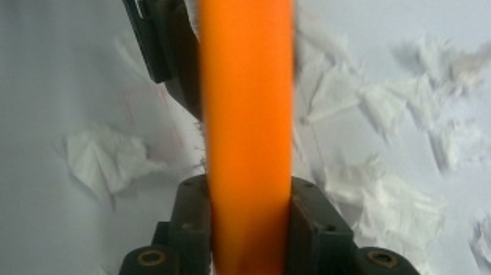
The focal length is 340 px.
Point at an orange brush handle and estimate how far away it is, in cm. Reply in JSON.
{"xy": [244, 22], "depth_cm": 7.6}
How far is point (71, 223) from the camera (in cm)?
17.7
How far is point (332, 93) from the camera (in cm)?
23.1
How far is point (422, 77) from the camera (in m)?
0.249
